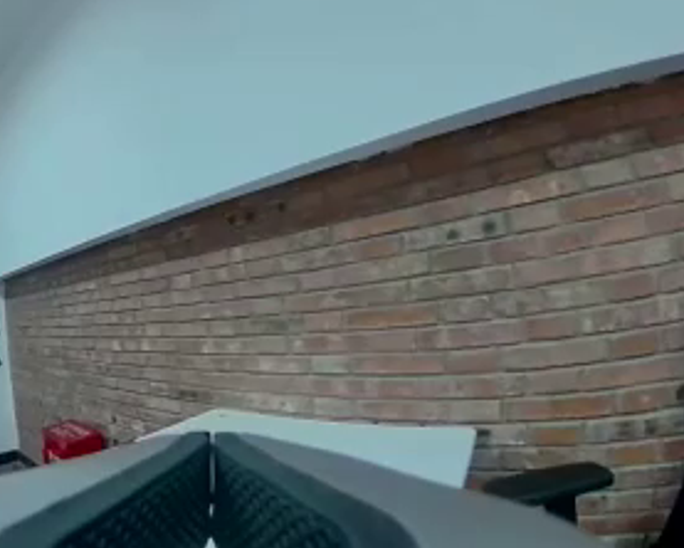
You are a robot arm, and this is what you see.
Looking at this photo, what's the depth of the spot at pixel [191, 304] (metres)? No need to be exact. 1.19 metres
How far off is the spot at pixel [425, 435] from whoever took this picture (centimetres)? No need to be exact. 86 centimetres
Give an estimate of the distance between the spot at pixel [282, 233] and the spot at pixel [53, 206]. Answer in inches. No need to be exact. 48 inches
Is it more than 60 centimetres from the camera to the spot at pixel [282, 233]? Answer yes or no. yes
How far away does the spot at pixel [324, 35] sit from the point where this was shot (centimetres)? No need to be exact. 83 centimetres
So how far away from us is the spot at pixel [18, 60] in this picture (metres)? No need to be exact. 1.60 metres
